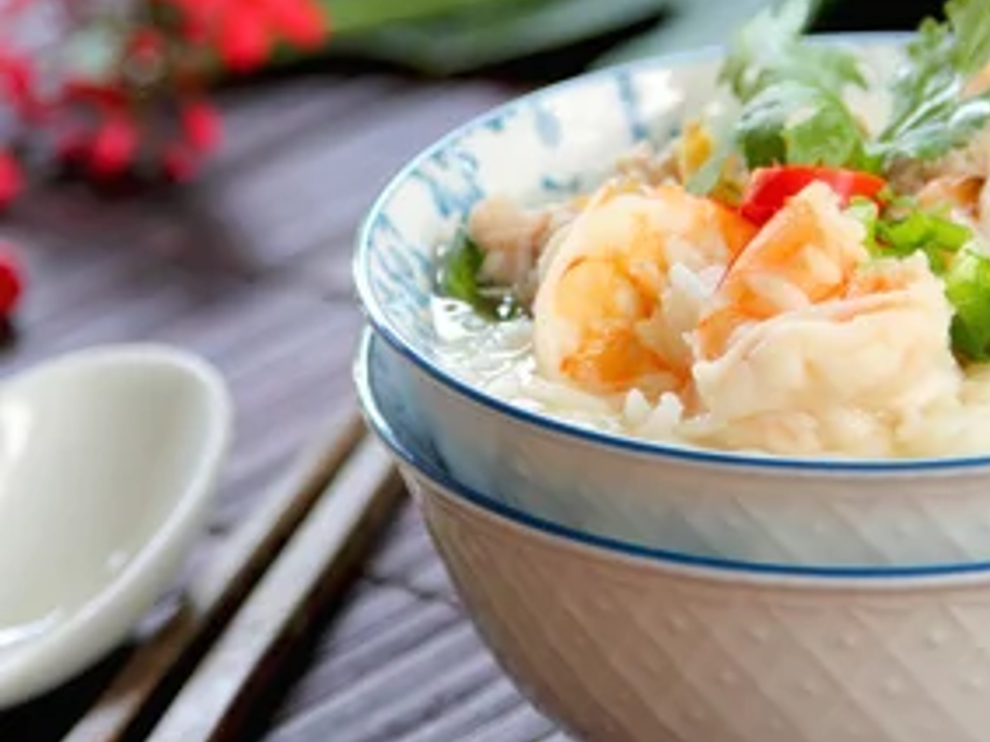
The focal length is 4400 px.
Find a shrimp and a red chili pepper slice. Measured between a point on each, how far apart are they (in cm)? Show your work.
Shrimp: pixel (820, 337), depth ~ 45.0 cm
Red chili pepper slice: pixel (795, 183), depth ~ 48.7 cm
Offset in the image plane ~ 1.5 cm
Depth offset = 48.7 - 45.0 = 3.7 cm
Distance = sqrt(offset in the image plane**2 + depth offset**2) = sqrt(1.5**2 + 3.7**2) = 4.0 cm
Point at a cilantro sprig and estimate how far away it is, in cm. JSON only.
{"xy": [827, 78], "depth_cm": 51.1}
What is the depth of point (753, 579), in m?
0.453
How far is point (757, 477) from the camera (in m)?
0.448
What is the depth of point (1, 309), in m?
0.648
